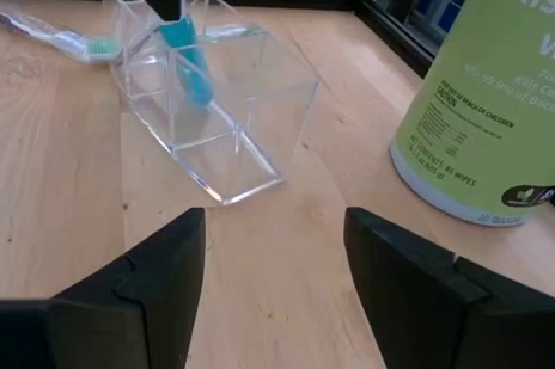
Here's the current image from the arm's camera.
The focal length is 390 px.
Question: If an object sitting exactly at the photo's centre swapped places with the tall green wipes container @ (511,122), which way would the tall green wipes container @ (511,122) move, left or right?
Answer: left

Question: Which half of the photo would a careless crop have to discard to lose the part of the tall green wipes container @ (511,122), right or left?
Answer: right

